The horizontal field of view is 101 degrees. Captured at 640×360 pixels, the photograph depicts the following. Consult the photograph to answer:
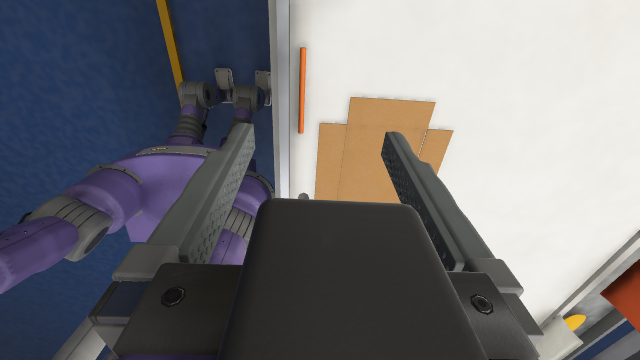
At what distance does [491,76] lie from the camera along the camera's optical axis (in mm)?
528

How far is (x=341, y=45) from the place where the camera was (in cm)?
49.2

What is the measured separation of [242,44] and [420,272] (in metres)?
1.472

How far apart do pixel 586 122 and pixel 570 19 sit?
243mm

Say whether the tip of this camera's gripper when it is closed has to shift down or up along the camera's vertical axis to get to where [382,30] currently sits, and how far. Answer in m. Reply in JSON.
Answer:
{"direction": "up", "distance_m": 0.246}

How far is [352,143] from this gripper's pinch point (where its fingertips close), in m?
0.448

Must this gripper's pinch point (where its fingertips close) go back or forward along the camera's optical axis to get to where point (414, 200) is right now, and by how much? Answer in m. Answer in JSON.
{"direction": "back", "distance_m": 0.052}

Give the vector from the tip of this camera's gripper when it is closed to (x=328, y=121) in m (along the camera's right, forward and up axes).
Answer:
(0.019, 0.410, 0.103)

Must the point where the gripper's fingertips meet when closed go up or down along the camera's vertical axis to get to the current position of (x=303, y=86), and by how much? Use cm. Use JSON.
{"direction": "up", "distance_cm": 16.0}

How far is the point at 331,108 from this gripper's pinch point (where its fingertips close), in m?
0.414

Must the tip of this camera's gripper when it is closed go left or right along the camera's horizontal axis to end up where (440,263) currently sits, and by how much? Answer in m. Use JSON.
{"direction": "right", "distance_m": 0.019}

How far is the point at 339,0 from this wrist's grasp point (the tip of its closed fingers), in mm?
404

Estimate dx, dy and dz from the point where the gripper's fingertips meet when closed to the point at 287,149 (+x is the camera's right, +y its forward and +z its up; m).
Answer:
(-0.072, 0.416, 0.042)

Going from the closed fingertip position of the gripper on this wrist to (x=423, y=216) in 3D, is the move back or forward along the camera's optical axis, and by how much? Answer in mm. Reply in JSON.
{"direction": "back", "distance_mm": 61}

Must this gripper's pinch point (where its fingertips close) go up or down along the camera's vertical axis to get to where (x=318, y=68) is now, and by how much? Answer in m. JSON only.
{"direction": "up", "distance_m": 0.192}

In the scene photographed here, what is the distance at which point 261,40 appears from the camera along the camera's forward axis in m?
1.277

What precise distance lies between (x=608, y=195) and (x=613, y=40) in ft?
1.416

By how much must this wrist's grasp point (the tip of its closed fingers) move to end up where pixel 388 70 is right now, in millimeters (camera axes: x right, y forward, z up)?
(135, 352, 190)

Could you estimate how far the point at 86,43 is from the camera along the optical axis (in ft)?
4.180

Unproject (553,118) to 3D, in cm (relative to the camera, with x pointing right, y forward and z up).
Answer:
(51.4, 58.0, 13.5)
